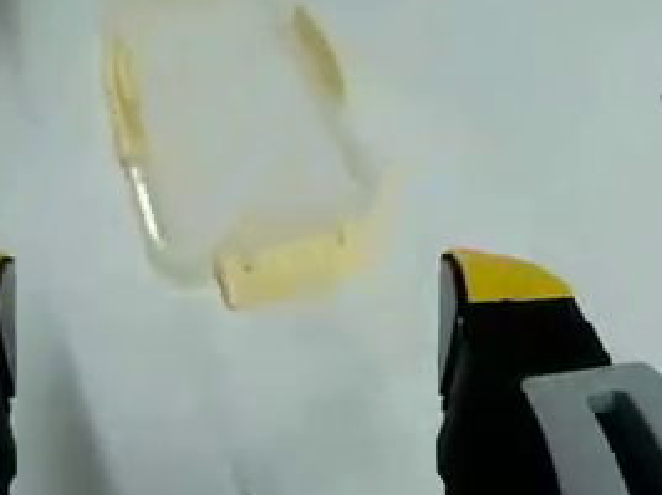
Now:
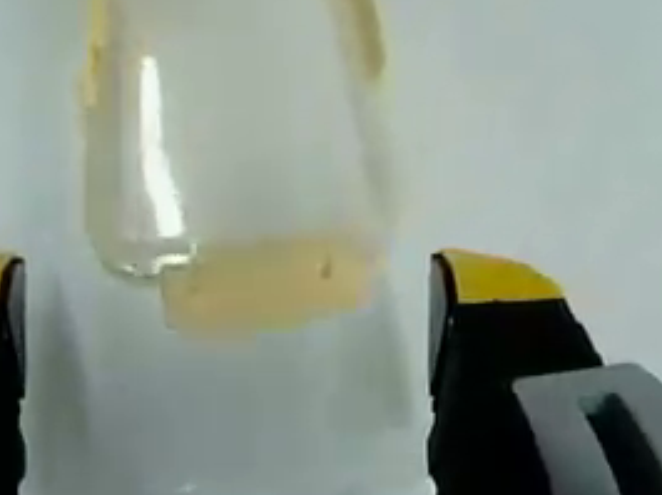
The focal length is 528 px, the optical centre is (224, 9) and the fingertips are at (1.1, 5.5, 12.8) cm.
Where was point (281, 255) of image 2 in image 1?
[307, 230]
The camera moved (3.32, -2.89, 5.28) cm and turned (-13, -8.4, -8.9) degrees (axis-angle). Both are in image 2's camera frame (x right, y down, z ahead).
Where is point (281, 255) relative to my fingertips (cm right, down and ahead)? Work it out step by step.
In image 1: (307, 230)
Lens distortion: large, but it has little effect on this depth
Corrected for the turn = (307, 230) rotated by (13, 8.4, 8.9) degrees = (355, 119)
Shift in y = 119 − 255 = -136 px
Pixels from centre = 119 − 9 = 110 px
Depth = (focal length × move down − pixels from centre × move ahead) / shift = (528 × (-2.89) − 110 × 5.28) / (-136) = (-1525.92 − 580.8) / (-136) = -2106.72 / (-136) = 15.5 cm
Right of the camera ≈ 1.8 cm
Down from the camera ≈ 7.8 cm
From the fingertips = (right, down, depth) − fingertips = (1.8, 7.8, 15.5) − (1.1, 5.5, 12.8) = (0.7, 2.3, 2.7) cm
Would the fingertips close on that exact spot? no
